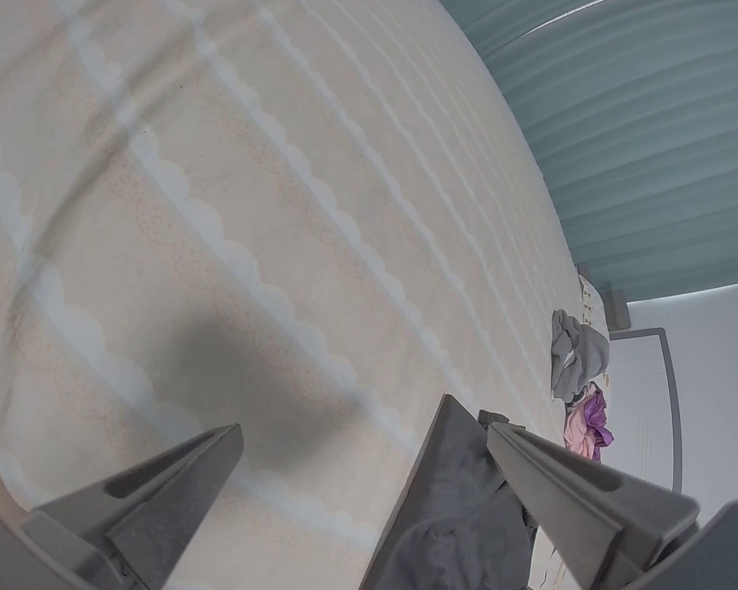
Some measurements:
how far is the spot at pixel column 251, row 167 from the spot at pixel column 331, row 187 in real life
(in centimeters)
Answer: 5.7 centimeters
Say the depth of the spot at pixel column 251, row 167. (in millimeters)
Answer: 141 millimeters
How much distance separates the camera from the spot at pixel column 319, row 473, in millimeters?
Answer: 135 millimeters
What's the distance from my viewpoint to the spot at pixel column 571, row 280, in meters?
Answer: 0.932 meters
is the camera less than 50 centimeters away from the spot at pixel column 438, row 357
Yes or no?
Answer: yes
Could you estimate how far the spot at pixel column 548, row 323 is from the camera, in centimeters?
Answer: 53.1 centimeters
